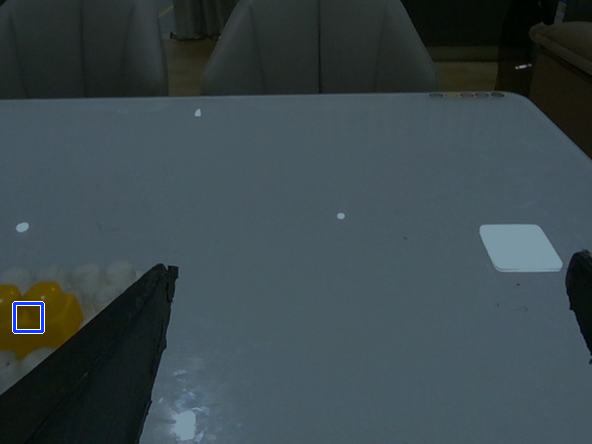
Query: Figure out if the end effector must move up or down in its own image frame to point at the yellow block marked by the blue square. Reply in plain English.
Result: In the wrist camera image, pointing straight at the yellow block marked by the blue square requires the gripper to move down.
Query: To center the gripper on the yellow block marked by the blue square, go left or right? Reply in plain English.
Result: From the hand's current position, the yellow block marked by the blue square is to the left.
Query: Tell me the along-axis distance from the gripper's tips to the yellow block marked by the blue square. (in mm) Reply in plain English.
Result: Only counting the approach direction, the yellow block marked by the blue square is forward of the fingertip plane by 180 millimeters.
